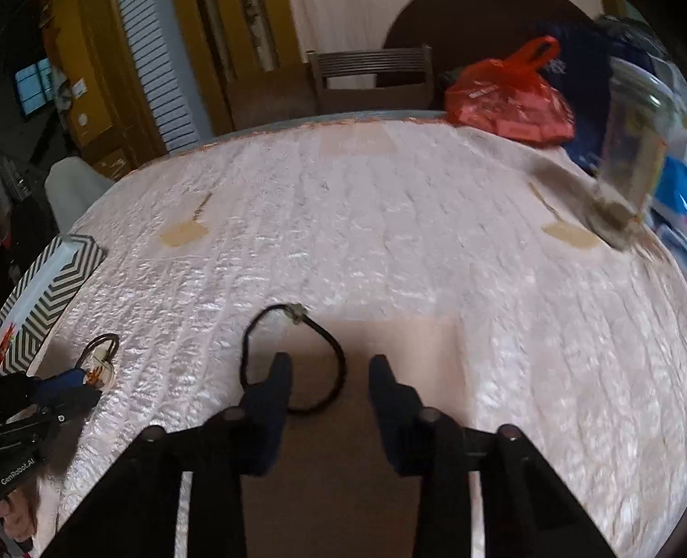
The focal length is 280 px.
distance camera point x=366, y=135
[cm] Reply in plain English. Roughly 37.6 centimeters.
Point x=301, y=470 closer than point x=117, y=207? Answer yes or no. yes
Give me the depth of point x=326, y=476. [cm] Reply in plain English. It's 9.9 centimeters away.
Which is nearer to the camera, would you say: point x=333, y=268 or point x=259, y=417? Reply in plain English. Going with point x=259, y=417.
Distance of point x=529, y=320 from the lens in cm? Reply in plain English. I'd say 13.9 centimeters.
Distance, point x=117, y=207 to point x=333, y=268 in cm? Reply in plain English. I get 47.6 centimeters.
